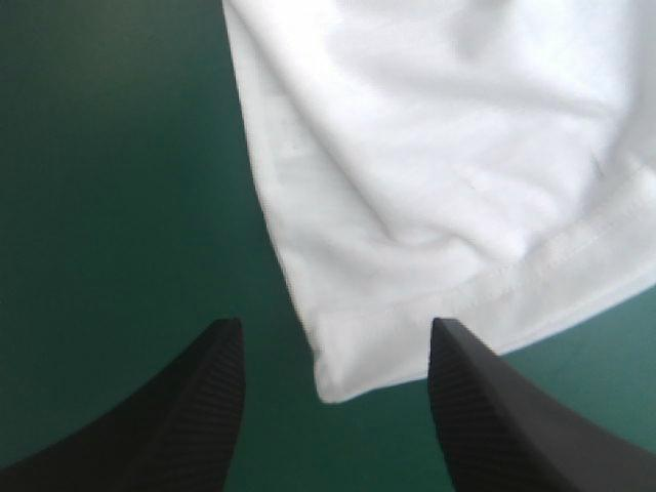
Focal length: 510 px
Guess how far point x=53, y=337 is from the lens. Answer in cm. approximately 20.1 cm
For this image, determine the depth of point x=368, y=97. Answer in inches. approximately 6.4 in
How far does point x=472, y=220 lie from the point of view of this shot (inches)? approximately 6.5 in
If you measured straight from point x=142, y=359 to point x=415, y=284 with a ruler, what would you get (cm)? approximately 10.9 cm
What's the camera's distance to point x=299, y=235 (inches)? approximately 6.9 in
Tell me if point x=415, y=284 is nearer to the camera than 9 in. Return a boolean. true
